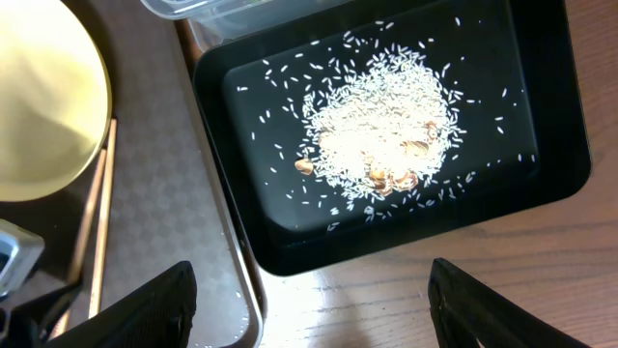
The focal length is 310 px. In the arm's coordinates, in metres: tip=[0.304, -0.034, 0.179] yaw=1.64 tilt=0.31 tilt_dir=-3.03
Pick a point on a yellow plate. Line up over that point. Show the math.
Yellow plate: at (54, 81)
Going straight down, the gripper lands at: (309, 185)
Gap right in the image ≈ -0.222 m
Gap up in the image ≈ 0.090 m
Image right, in the arm's axes = (cos(yaw), sin(yaw)) = (cos(1.64), sin(1.64)) = (-0.069, 0.998)
Image up, in the arm's axes = (-sin(yaw), cos(yaw)) = (-0.998, -0.069)
Move = gap right · image right + gap up · image up = -0.222 · (-0.069, 0.998) + 0.090 · (-0.998, -0.069) = (-0.075, -0.228) m
Goal = tip + move = (0.304, -0.034) + (-0.075, -0.228) = (0.229, -0.262) m
Length of the move = √((-0.075)² + (-0.228)²) = 0.240 m
Lined up before the move (within 0.02 m)? 0.240 ≥ 0.02, so no
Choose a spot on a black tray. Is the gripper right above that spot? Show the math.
Black tray: at (509, 39)
Going straight down, the gripper lands at: (309, 185)
Gap right in the image ≈ 0.166 m
Gap up in the image ≈ 0.128 m
Image right, in the arm's axes = (cos(yaw), sin(yaw)) = (cos(1.64), sin(1.64)) = (-0.069, 0.998)
Image up, in the arm's axes = (-sin(yaw), cos(yaw)) = (-0.998, -0.069)
Move = gap right · image right + gap up · image up = 0.166 · (-0.069, 0.998) + 0.128 · (-0.998, -0.069) = (-0.139, 0.157) m
Goal = tip + move = (0.304, -0.034) + (-0.139, 0.157) = (0.165, 0.123) m
Length of the move = √((-0.139)² + 0.157²) = 0.210 m
Lined up (within 0.02 m)? 0.210 ≥ 0.02, so no
